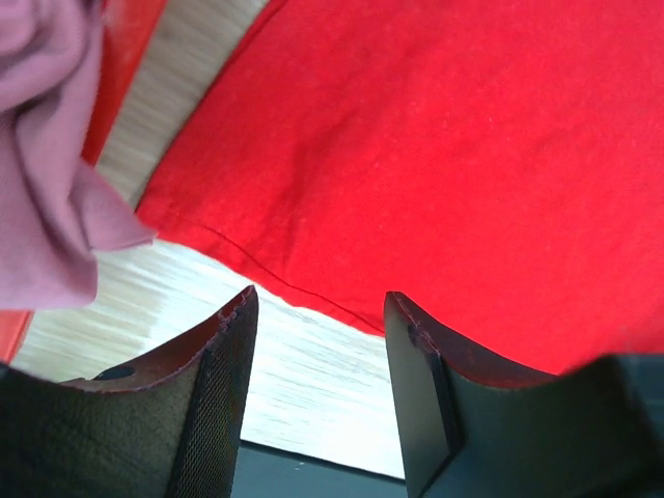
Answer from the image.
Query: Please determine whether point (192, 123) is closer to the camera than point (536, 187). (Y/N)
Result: Y.
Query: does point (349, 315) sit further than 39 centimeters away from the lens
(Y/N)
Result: N.
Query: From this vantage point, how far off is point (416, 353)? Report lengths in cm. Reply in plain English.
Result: Point (416, 353) has a depth from the camera of 9.8 centimeters.
